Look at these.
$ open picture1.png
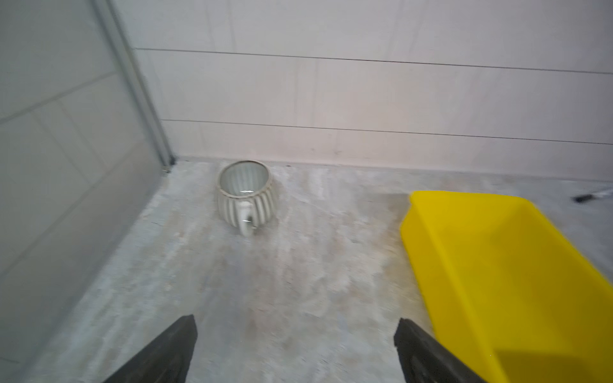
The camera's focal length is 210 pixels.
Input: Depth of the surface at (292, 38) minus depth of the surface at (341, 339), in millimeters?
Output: Around 111 millimeters.
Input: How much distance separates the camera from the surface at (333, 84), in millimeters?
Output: Around 403 millimeters.
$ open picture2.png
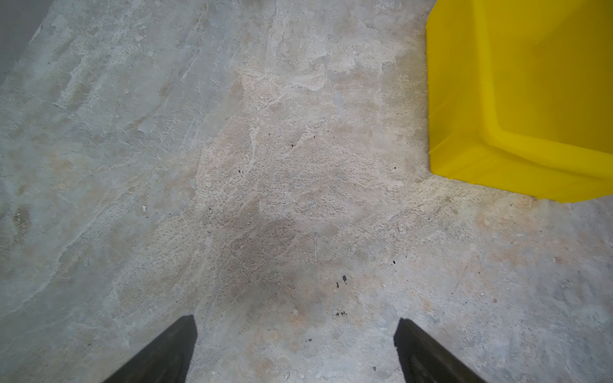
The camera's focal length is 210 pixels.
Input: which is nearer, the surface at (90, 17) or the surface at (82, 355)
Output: The surface at (82, 355).
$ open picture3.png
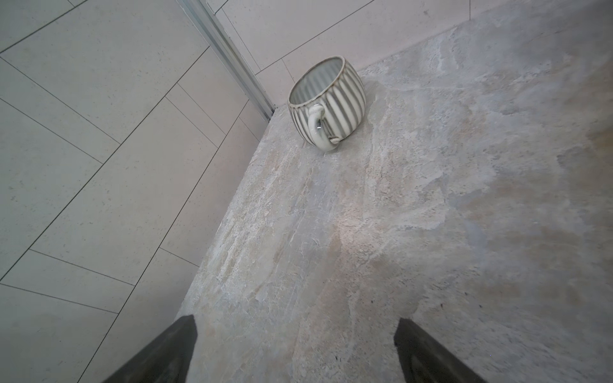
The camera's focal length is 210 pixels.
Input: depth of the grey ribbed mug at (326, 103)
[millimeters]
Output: Around 250 millimeters.
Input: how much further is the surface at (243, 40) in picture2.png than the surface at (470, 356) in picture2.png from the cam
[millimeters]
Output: Around 71 millimeters.
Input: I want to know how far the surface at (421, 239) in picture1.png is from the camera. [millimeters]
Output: Around 291 millimeters.
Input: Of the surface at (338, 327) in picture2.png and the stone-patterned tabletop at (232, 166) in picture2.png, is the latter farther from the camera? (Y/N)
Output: Y.
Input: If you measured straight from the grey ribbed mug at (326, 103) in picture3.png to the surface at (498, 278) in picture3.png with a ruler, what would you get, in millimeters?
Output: Around 212 millimeters.
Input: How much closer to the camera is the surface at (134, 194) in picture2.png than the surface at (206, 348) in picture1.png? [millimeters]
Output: 51 millimeters.
